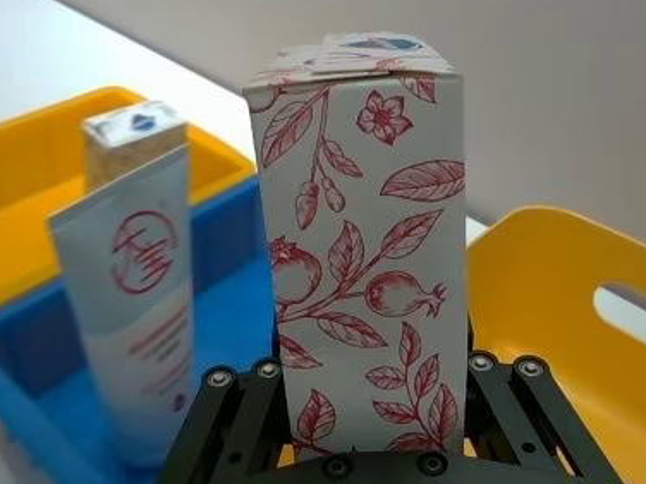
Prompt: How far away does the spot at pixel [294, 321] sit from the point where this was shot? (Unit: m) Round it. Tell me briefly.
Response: I'd say 0.12 m.

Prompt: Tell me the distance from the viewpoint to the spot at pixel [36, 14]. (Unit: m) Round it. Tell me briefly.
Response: Approximately 0.81 m.

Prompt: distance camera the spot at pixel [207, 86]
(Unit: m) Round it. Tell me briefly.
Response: Estimated at 0.71 m.

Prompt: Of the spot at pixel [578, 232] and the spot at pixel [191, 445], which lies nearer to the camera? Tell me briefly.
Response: The spot at pixel [191, 445] is in front.

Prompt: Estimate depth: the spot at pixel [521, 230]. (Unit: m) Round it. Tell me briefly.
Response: The spot at pixel [521, 230] sits about 0.36 m away.

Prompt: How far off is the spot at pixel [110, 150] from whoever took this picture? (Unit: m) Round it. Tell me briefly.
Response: 0.43 m or so.

